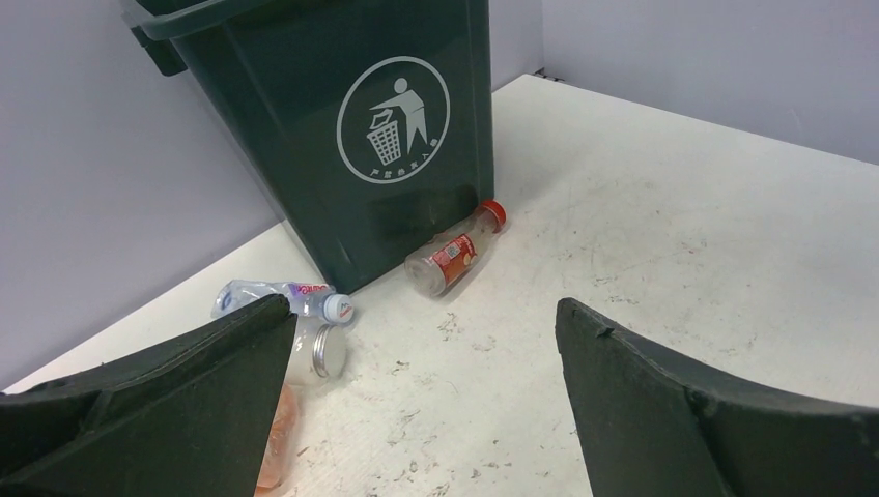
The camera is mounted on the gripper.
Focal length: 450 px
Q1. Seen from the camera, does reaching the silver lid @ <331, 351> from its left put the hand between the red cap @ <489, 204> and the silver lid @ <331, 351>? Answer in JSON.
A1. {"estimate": "no"}

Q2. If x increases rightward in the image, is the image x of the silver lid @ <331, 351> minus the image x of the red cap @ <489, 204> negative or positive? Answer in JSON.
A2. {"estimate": "negative"}

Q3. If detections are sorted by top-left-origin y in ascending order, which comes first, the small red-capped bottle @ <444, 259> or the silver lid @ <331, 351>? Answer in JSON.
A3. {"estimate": "the small red-capped bottle"}

